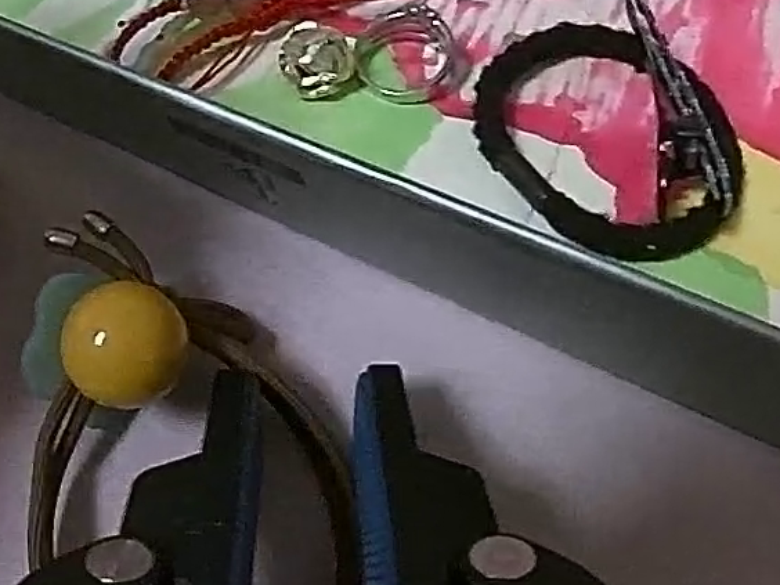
For the yellow bead @ x=121, y=329 to be kept by the crop, which half of the frame should be trimmed off, left or right?
Right
With x growing to the right, is centre_x minus the yellow bead @ x=121, y=329's x greater than zero?
Yes
